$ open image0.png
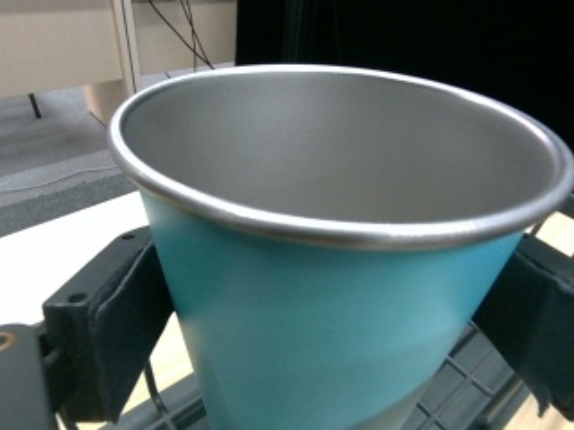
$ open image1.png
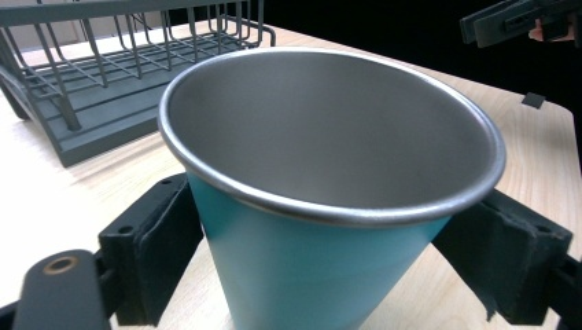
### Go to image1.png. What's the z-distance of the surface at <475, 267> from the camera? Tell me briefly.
Roughly 7.8 cm from the viewpoint.

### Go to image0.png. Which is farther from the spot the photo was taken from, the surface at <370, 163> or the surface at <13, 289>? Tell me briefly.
The farther one is the surface at <13, 289>.

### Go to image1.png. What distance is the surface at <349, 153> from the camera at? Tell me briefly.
Roughly 11.7 cm from the viewpoint.

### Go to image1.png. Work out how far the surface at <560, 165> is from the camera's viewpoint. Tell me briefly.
26.9 cm from the camera.

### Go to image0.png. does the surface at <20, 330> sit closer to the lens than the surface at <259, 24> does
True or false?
true

